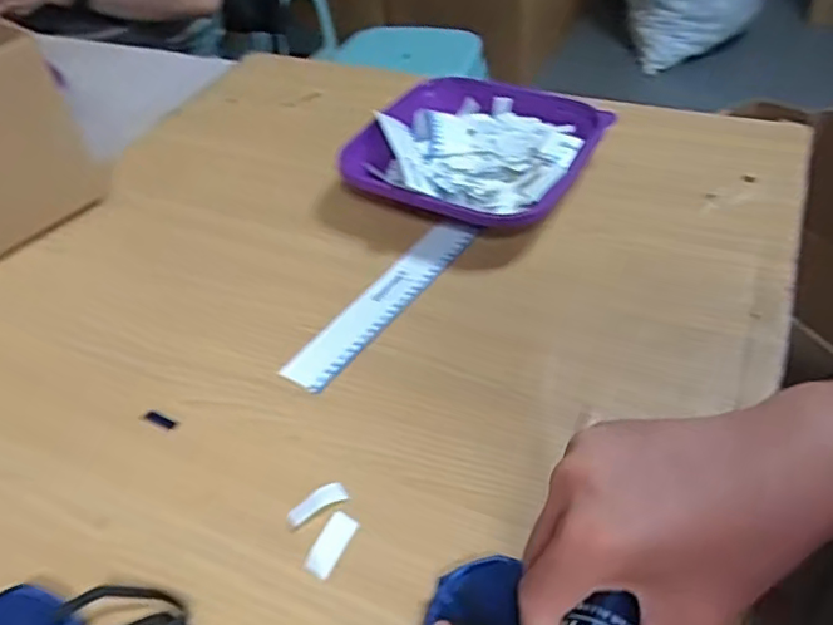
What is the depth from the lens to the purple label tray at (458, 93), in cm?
59.7
